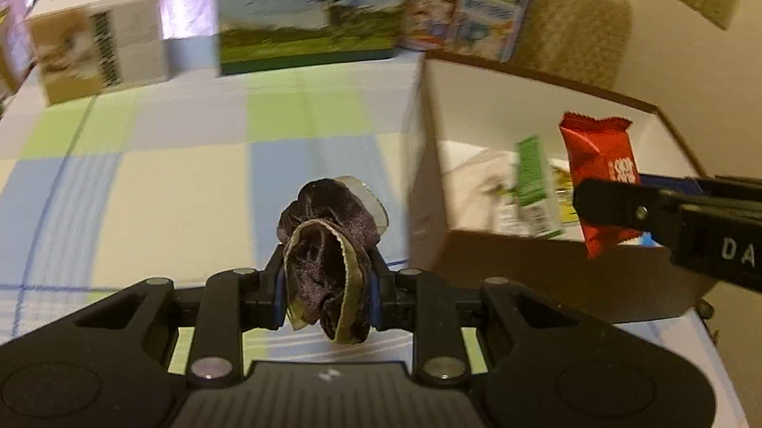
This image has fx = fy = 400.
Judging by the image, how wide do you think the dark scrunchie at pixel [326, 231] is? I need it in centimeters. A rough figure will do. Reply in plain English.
My estimate is 3 cm.

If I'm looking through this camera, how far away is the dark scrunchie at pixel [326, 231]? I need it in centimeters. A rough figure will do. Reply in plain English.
Around 13 cm.

